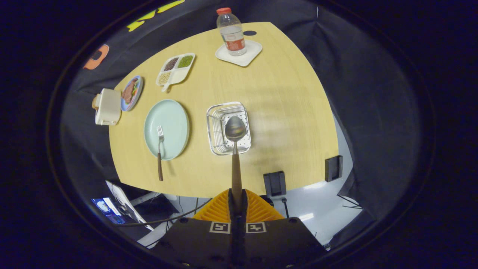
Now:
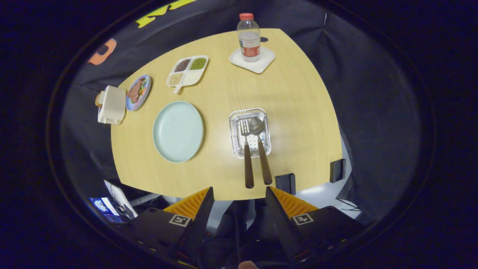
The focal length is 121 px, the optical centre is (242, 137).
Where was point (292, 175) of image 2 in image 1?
[281, 172]
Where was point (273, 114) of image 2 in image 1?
[260, 108]
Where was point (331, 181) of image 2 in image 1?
[327, 179]
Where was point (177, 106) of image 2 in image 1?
[164, 104]
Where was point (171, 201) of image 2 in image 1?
[172, 199]
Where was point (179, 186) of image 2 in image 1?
[170, 183]
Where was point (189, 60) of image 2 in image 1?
[177, 59]
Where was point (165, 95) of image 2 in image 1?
[155, 94]
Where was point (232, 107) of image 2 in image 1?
[216, 103]
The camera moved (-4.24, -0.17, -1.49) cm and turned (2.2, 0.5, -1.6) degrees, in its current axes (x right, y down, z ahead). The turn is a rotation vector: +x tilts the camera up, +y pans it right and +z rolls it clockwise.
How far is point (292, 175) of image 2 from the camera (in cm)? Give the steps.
Same point in image 1: (281, 172)
Lens distortion: too large to triangulate
Estimated depth ≈ 28.9 cm
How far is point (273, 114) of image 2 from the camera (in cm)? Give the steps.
Same point in image 1: (260, 108)
Lens distortion: too large to triangulate
Estimated depth ≈ 32.0 cm
